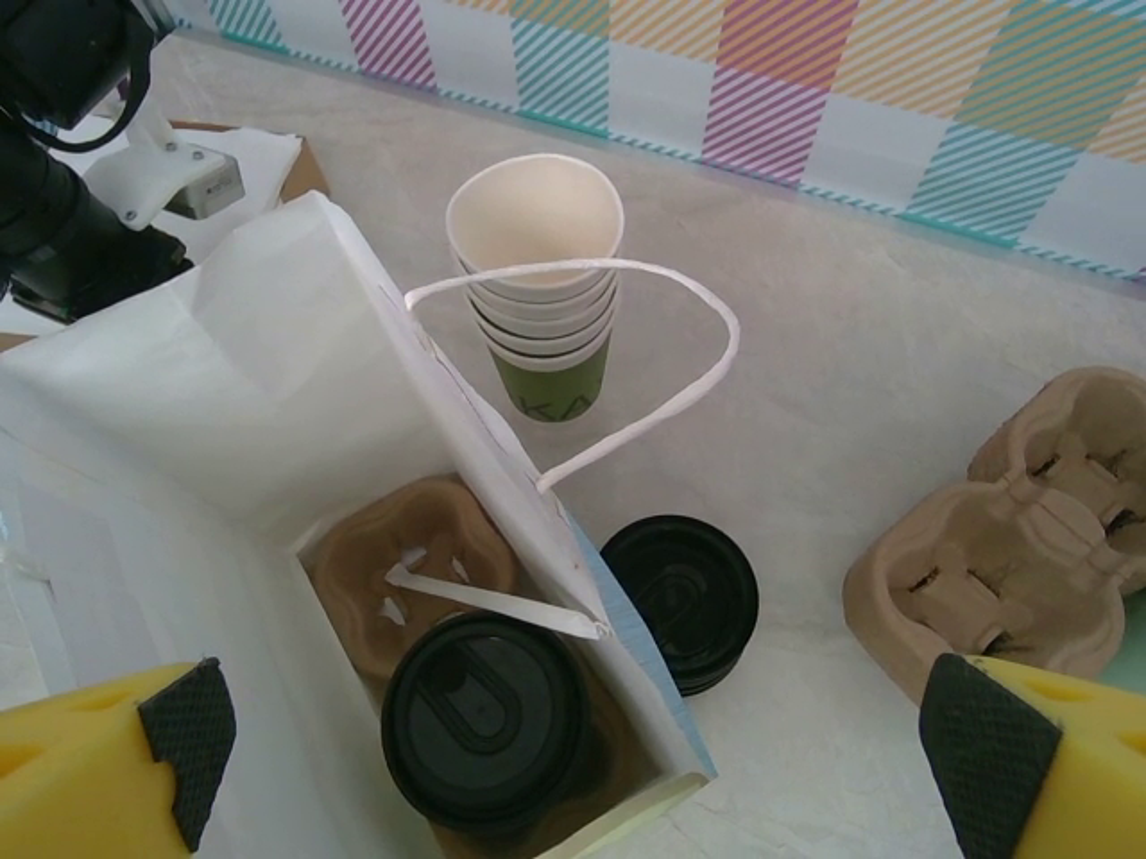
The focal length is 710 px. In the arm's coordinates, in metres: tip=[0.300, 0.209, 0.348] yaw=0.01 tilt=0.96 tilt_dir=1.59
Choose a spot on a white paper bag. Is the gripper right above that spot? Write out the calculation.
White paper bag: pixel (192, 430)
Going straight down, the gripper lands at: (582, 777)
Error right in the image ≈ -0.151 m
Error up in the image ≈ 0.121 m
Image right, in the arm's axes = (cos(yaw), sin(yaw)) = (cos(0.01), sin(0.01)) = (1.000, 0.010)
Image up, in the arm's axes = (-sin(yaw), cos(yaw)) = (-0.010, 1.000)
Move = error right × image right + error up × image up = -0.151 × (1.000, 0.010) + 0.121 × (-0.010, 1.000) = (-0.152, 0.119) m
Target = tip + move = (0.300, 0.209) + (-0.152, 0.119) = (0.148, 0.328) m
Distance to move = √((-0.152)² + 0.119²) = 0.193 m
Lined up (within 0.02 m)? 0.193 ≥ 0.02, so no
